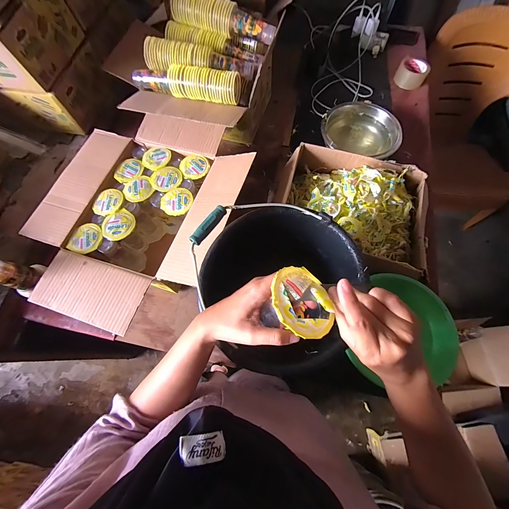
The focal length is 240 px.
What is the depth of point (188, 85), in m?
0.626
